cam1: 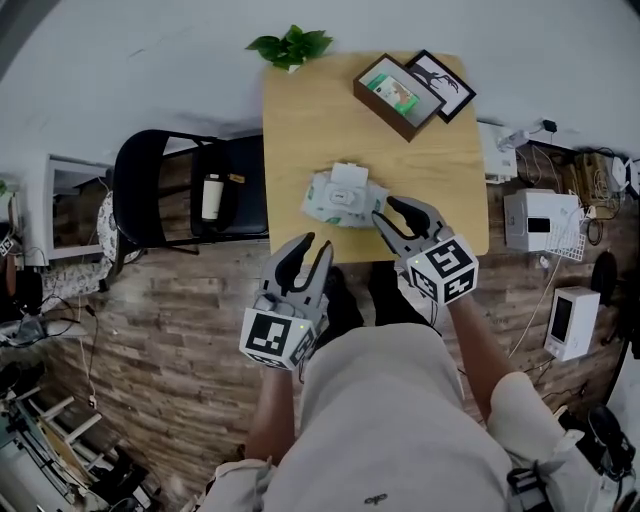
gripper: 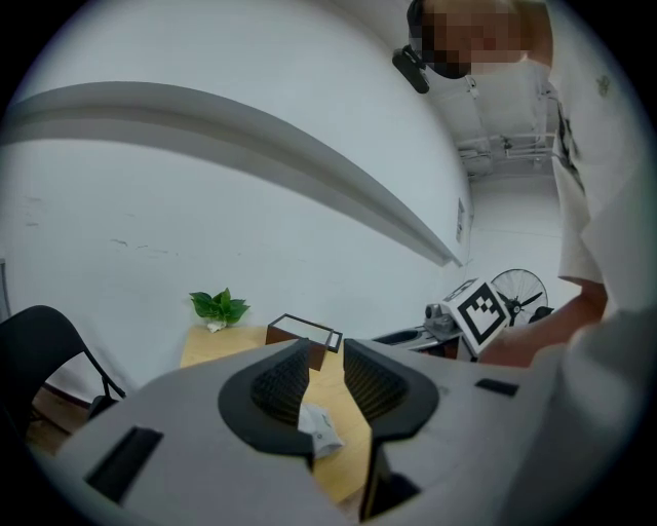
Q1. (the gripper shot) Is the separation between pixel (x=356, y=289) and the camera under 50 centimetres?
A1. no

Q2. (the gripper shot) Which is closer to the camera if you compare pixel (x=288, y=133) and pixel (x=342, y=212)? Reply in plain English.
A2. Between pixel (x=288, y=133) and pixel (x=342, y=212), the lens is nearest to pixel (x=288, y=133).

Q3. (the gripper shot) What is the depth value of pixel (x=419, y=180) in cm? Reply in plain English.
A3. In camera coordinates, pixel (x=419, y=180) has a depth of 92.5 centimetres.

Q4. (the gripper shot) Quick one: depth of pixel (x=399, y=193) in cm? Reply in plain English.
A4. The z-distance from the camera to pixel (x=399, y=193) is 78.5 centimetres.

